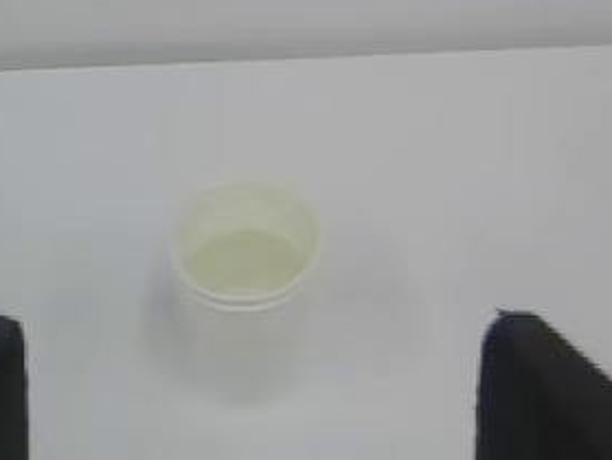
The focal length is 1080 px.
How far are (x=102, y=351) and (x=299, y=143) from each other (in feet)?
0.620

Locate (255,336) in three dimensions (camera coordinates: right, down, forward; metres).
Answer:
(-0.022, 0.045, 0.462)

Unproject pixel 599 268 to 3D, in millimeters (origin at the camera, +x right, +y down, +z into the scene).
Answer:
(151, 19, 578)

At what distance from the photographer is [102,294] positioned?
0.556 metres

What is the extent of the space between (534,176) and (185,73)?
231 mm

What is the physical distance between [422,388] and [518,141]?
198 millimetres

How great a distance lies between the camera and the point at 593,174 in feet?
2.076

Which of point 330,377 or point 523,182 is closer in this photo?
point 330,377

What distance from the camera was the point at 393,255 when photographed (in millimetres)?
581

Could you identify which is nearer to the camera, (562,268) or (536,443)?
(536,443)

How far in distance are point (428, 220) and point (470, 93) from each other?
0.124 m

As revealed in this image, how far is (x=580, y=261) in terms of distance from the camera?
1.908 feet

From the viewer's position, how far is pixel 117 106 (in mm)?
672

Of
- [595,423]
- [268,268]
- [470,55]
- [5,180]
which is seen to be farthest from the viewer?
[470,55]

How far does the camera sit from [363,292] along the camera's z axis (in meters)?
0.561

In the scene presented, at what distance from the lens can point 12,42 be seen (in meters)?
0.700

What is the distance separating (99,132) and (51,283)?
12.7cm

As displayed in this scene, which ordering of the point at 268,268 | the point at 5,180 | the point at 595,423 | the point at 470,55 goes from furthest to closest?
the point at 470,55, the point at 5,180, the point at 268,268, the point at 595,423

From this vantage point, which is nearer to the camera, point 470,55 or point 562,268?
point 562,268

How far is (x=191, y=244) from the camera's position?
1.610ft

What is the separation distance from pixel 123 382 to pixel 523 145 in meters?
0.282

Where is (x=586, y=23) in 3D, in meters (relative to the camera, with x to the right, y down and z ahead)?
(0.191, -0.142, 0.740)

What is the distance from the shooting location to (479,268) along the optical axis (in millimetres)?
576
